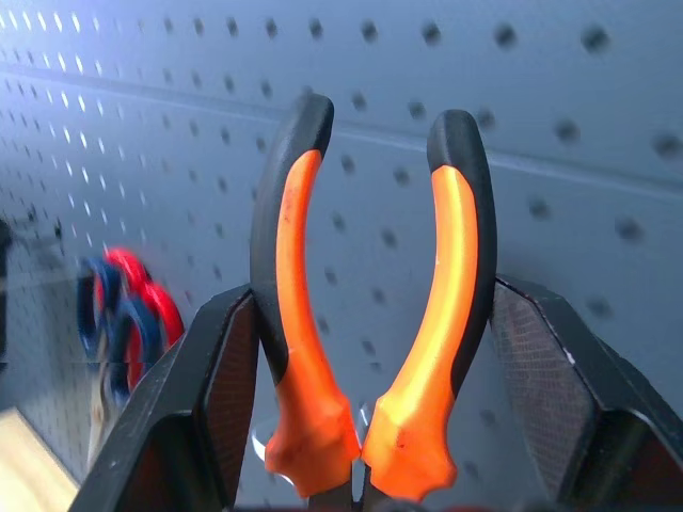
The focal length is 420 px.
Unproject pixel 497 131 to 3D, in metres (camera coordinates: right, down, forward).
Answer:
(0.051, -0.039, 0.131)

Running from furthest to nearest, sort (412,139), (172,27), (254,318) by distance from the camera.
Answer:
(172,27)
(412,139)
(254,318)

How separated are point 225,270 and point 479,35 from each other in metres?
0.156

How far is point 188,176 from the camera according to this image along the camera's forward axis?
0.707ft

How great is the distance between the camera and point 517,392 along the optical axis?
83mm

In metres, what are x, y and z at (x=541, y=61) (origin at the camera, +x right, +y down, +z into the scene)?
(0.059, -0.056, 0.119)

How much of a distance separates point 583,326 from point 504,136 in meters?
0.078

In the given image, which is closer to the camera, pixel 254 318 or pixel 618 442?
pixel 618 442

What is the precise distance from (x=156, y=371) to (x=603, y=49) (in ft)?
0.433

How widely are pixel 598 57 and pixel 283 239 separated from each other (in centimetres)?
9.9

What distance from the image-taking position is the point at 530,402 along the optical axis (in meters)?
0.078

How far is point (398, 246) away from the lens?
0.161 meters

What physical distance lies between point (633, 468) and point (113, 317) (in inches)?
11.08

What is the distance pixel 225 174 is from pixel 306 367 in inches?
5.53

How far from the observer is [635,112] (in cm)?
11.1

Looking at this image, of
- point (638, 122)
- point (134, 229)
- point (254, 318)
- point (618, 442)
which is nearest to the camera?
point (618, 442)

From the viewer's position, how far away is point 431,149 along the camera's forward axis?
0.095 m

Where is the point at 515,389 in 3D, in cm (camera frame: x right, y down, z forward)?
(3.6, 2.7, 8.3)

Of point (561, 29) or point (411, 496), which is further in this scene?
point (561, 29)

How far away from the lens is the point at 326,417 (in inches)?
3.24

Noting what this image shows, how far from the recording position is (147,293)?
0.844 ft

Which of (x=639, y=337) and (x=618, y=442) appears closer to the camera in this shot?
(x=618, y=442)

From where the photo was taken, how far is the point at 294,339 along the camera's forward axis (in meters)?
0.083
